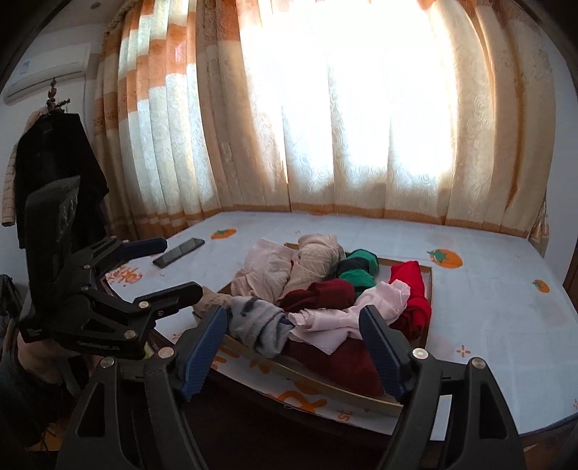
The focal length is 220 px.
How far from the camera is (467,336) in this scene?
0.663ft

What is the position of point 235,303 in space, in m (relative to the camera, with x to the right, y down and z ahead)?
(-0.060, 0.058, 0.237)

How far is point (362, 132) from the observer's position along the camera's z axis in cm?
46.9

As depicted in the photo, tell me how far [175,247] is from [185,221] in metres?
0.427

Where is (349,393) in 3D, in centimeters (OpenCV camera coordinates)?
(5.4, 13.0, 16.8)

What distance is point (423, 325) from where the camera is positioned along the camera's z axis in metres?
0.201

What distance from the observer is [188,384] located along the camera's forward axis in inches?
2.43

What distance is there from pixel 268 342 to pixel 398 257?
0.314m

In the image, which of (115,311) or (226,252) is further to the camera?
(226,252)

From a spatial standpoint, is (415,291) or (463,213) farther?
(463,213)

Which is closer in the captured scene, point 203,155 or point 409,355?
point 409,355

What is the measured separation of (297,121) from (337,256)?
0.413m

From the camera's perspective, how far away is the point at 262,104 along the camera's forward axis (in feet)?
1.816

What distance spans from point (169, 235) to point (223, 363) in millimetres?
998

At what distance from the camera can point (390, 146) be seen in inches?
17.89

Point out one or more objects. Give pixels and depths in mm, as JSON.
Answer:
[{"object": "dark phone", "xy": [178, 252], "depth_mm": 545}]

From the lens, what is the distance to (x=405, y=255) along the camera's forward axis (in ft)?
1.322

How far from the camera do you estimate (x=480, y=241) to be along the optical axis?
1.302ft
